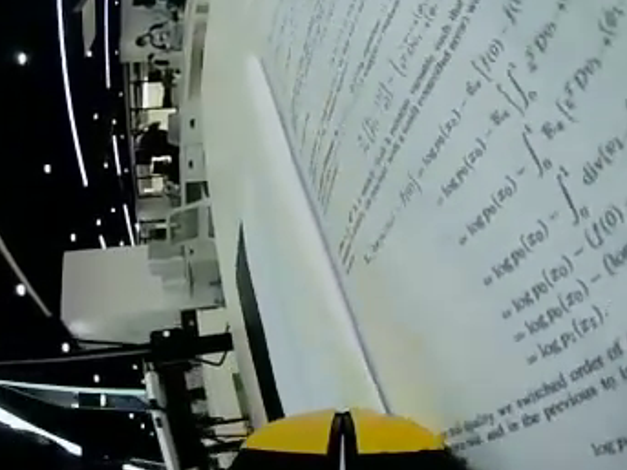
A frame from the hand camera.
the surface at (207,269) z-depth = 392.7 cm.
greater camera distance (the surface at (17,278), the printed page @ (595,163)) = The surface at (17,278).
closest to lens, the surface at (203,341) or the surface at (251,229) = The surface at (251,229).
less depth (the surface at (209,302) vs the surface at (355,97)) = The surface at (355,97).
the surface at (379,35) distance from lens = 8.8 cm.
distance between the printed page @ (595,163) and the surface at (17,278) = 441.0 cm.
